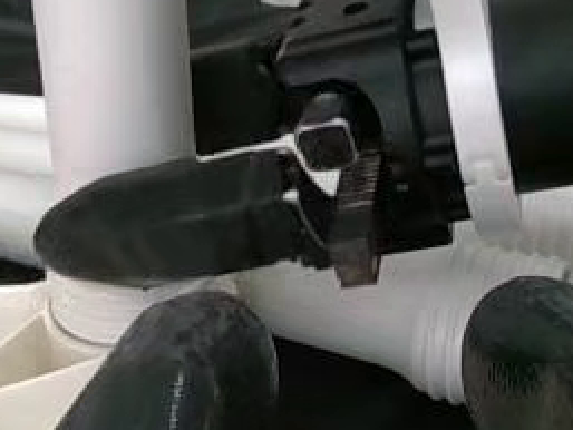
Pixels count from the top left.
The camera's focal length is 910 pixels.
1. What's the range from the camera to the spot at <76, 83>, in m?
About 0.216 m from the camera.
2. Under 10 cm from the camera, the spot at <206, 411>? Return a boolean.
True
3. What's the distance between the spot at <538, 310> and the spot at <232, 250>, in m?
0.120 m or so.
